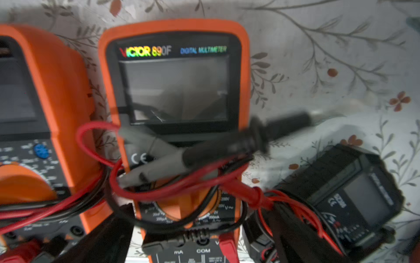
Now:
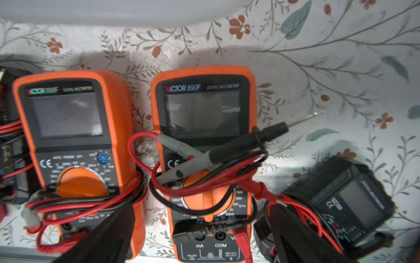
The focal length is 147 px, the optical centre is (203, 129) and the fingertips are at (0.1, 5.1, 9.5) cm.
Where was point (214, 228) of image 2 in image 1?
[193, 235]
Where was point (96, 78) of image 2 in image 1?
[12, 36]
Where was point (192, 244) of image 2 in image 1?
[169, 250]
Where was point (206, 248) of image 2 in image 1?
[186, 254]
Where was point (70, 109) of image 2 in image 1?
out of view
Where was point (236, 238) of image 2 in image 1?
[221, 246]
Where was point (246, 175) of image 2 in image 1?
[234, 173]
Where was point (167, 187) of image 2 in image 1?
[133, 190]
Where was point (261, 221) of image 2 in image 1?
[251, 220]
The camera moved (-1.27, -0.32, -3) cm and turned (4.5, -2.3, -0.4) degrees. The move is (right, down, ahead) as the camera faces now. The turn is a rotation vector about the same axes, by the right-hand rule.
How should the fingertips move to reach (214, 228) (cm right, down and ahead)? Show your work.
Same point in image 1: (193, 235)
Lens distortion: small
Corrected for the turn = (193, 235) rotated by (-4.5, 2.3, 0.4) degrees = (198, 253)
Disparity in y = 253 - 228 = 25 px
Pixels from centre = 253 - 129 = 124 px
Depth = (focal length * move down - pixels from centre * move ahead) / disparity = (147 * (-0.32) - 124 * (-3)) / 25 = (-47.04 - (-372)) / 25 = 324.96 / 25 = 13.0 cm
Right of the camera ≈ 0.9 cm
Down from the camera ≈ 8.2 cm
From the fingertips = (right, down, depth) - fingertips = (0.9, 8.2, 13.0) - (0.1, 5.1, 9.5) = (0.8, 3.1, 3.5) cm
Between the fingers? no
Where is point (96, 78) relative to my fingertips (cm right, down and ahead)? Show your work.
Same point in image 1: (12, 36)
Lens distortion: small
Corrected for the turn = (12, 36) rotated by (-4.5, 2.3, 0.4) degrees = (35, 54)
Disparity in x = 35 - 96 = -61 px
Pixels from centre = 35 - 203 = -168 px
Depth = (focal length * move right - pixels from centre * move ahead) / disparity = (147 * (-1.27) - (-168) * (-3)) / (-61) = (-186.69 - 504) / (-61) = -690.69 / (-61) = 11.3 cm
Right of the camera ≈ -8.3 cm
Down from the camera ≈ -3.6 cm
From the fingertips = (right, down, depth) - fingertips = (-8.3, -3.6, 11.3) - (0.1, 5.1, 9.5) = (-8.4, -8.7, 1.8) cm
Between the fingers? no
